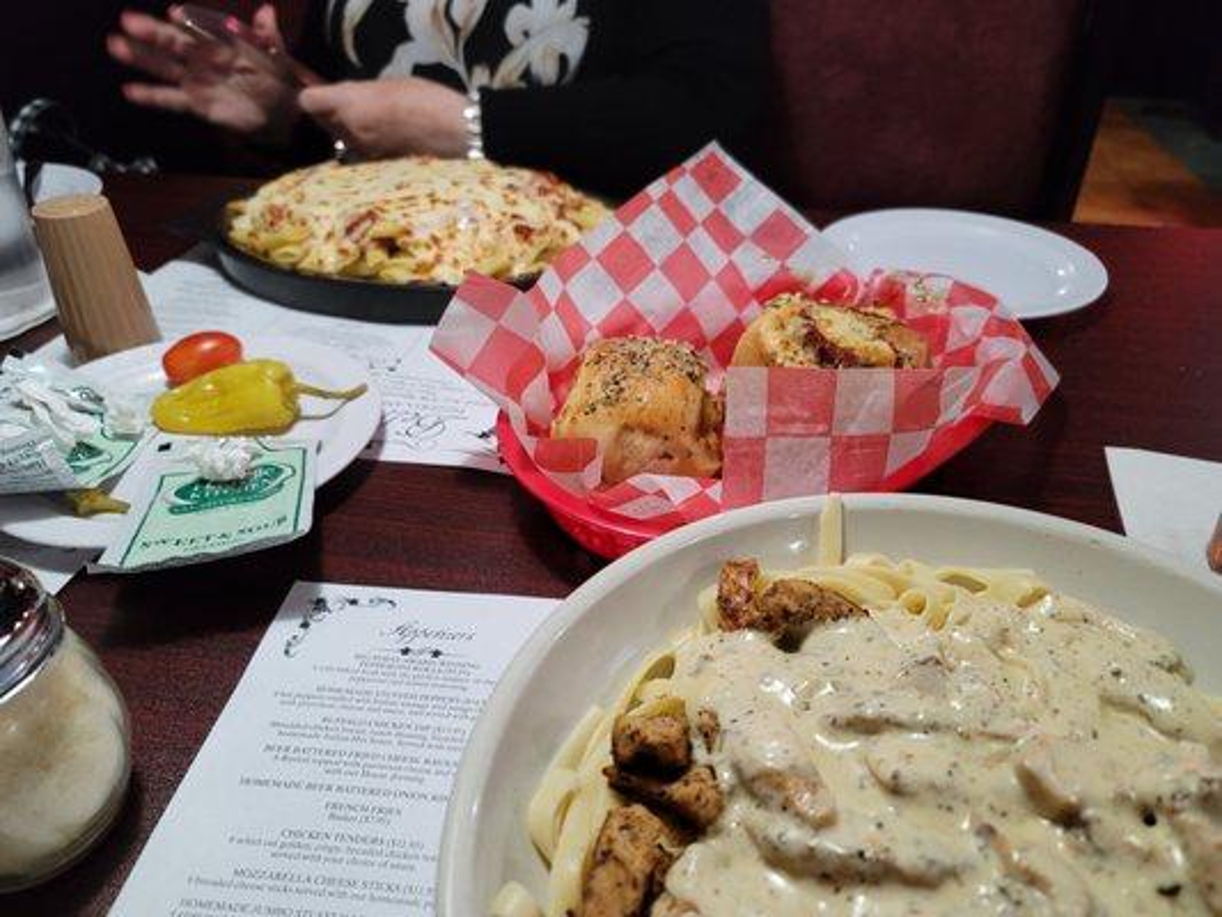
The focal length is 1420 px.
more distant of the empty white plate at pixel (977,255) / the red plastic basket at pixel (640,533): The empty white plate
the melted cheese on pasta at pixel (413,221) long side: 22 cm
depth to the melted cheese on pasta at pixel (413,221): 83 cm
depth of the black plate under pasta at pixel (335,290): 80 cm
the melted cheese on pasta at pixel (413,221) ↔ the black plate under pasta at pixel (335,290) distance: 7 cm
